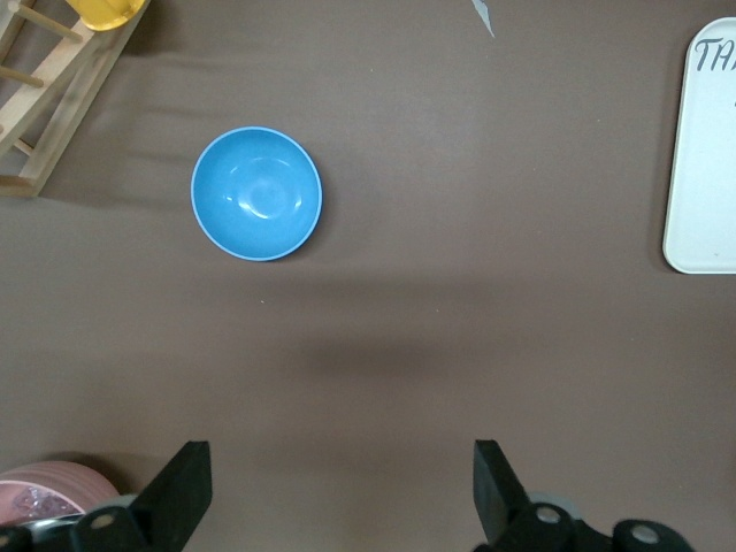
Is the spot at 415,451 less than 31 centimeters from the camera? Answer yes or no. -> No.
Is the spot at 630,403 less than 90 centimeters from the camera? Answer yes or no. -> Yes.
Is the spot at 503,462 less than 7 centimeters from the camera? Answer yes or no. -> No.
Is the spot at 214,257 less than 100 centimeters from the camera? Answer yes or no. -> Yes.
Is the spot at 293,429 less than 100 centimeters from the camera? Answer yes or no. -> Yes.
